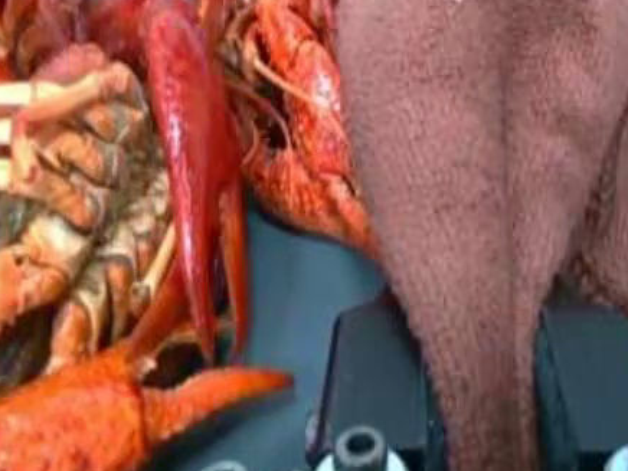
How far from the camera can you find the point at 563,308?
0.107 meters

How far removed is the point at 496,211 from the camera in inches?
4.37

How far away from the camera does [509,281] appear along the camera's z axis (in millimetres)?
108

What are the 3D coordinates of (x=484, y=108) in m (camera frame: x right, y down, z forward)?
(0.029, -0.016, 0.117)

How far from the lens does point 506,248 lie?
110 mm

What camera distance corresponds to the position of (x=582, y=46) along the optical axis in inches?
4.88

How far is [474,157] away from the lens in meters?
0.113

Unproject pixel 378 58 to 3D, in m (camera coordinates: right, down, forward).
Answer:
(0.012, -0.023, 0.125)

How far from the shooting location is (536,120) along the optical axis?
0.121m

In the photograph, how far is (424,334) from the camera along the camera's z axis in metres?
0.104

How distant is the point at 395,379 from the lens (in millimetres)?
101
